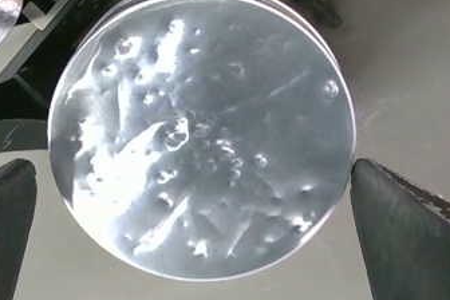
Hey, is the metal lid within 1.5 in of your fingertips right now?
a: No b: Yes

b: Yes

